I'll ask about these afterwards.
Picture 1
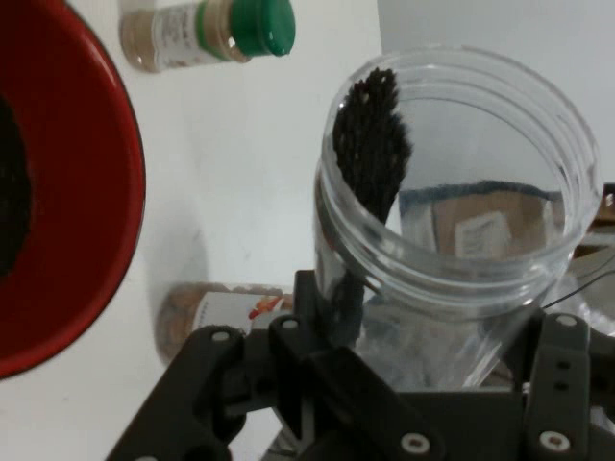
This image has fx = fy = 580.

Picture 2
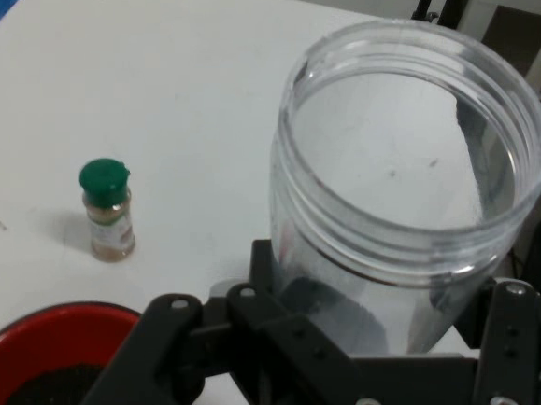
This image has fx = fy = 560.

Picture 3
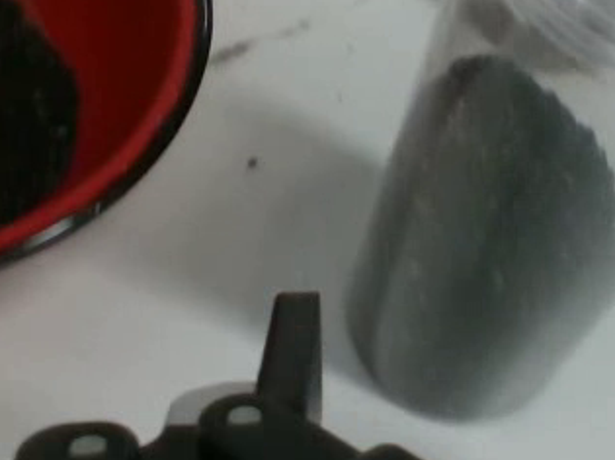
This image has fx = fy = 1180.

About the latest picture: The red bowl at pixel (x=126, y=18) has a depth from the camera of 332 mm.
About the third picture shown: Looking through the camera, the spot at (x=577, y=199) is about 215 mm away.
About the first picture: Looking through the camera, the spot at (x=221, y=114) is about 450 mm away.
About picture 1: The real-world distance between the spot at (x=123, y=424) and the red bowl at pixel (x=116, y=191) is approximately 159 mm.
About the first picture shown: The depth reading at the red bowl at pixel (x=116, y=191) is 284 mm.
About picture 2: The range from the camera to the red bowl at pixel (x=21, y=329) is 399 mm.
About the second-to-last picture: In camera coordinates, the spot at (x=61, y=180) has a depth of 562 mm.
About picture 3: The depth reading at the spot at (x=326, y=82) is 367 mm.
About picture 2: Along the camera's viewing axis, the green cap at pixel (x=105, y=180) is 440 mm out.
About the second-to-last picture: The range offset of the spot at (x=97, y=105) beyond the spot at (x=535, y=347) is 521 mm.
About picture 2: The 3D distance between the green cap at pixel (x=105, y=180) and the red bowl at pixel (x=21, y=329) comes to 123 mm.
